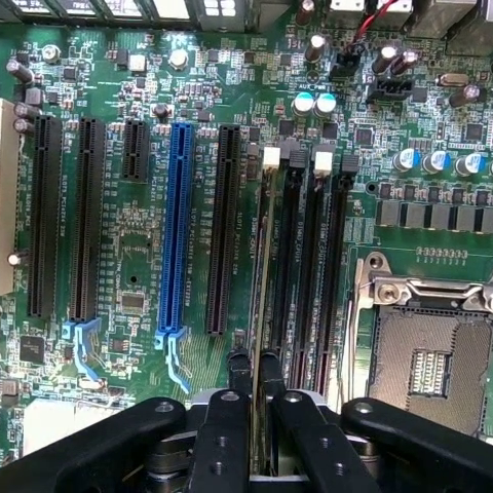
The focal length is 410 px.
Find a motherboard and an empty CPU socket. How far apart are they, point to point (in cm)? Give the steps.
Motherboard: pixel (140, 258), depth ≈ 18.5 cm
Empty CPU socket: pixel (431, 359), depth ≈ 17.6 cm
Difference in the image plane ≈ 13.7 cm
Depth difference = 18.5 − 17.6 = 0.9 cm
Straight-line distance = √(difference in the image plane² + depth difference²) = √(13.7² + 0.9²) = 13.7 cm
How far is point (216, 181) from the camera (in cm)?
17.6
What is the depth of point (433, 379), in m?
0.177
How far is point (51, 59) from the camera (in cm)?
18.0
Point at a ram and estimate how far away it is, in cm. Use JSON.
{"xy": [257, 298], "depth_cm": 18.1}
